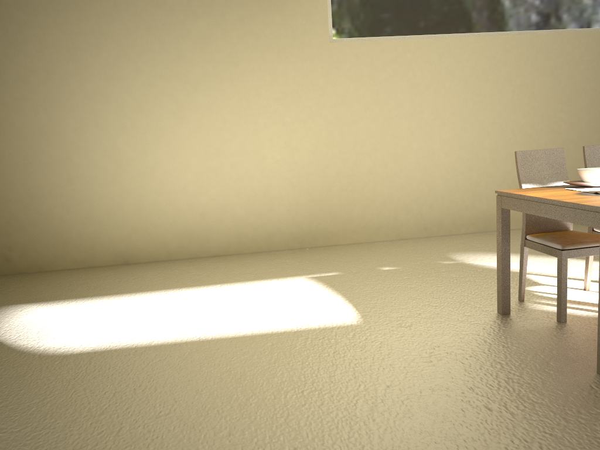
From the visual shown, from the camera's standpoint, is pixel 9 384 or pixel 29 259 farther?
pixel 29 259

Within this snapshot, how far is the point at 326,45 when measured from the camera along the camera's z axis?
5541 millimetres

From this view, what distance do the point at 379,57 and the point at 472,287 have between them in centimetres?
288

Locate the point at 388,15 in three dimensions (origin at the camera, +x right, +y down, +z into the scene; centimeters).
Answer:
(97, -230, 569)

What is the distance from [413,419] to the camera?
2.15m

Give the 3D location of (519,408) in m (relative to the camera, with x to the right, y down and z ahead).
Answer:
(0.92, 0.77, 2.18)

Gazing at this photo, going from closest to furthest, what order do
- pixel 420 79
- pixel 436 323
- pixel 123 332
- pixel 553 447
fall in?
pixel 553 447 < pixel 436 323 < pixel 123 332 < pixel 420 79

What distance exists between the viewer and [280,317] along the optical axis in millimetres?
3542

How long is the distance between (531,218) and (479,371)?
1.32 metres

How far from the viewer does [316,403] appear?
233 cm

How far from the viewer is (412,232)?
596 cm

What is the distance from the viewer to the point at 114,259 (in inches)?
219

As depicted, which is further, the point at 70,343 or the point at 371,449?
the point at 70,343

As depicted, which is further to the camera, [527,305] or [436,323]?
[527,305]

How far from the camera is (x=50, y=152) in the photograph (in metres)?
5.33

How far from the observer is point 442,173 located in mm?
5911

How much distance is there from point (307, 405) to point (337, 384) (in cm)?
23

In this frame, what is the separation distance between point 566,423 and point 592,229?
1939 mm

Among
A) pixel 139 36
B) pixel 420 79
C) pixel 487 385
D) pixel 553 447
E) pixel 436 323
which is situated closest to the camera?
pixel 553 447

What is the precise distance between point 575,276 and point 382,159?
2.42 m

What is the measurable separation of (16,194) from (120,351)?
309 cm

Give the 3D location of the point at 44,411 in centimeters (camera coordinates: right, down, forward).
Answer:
(-119, 87, 242)

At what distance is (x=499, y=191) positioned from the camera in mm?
3193
